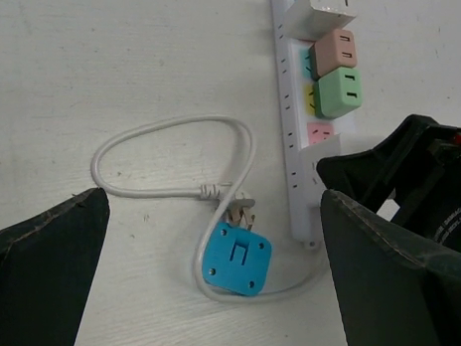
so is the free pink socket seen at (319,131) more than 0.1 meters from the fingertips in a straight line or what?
Yes.

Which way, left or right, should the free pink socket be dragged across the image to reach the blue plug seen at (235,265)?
Left.

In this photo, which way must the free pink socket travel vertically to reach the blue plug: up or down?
Down.

